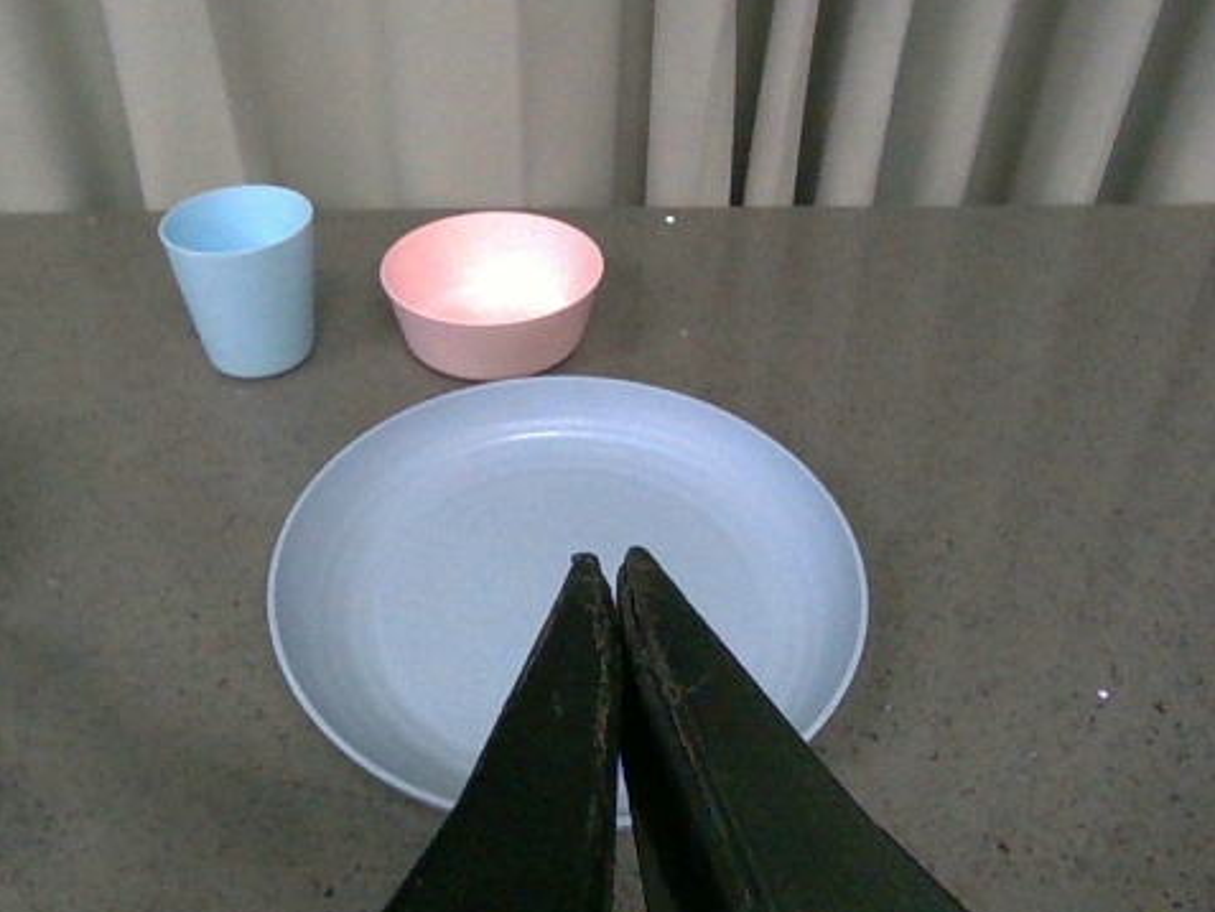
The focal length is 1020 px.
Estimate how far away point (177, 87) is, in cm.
64.6
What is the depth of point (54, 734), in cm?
35.4
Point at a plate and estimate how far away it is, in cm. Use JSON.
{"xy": [429, 543], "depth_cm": 41.7}
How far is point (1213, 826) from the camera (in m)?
0.320
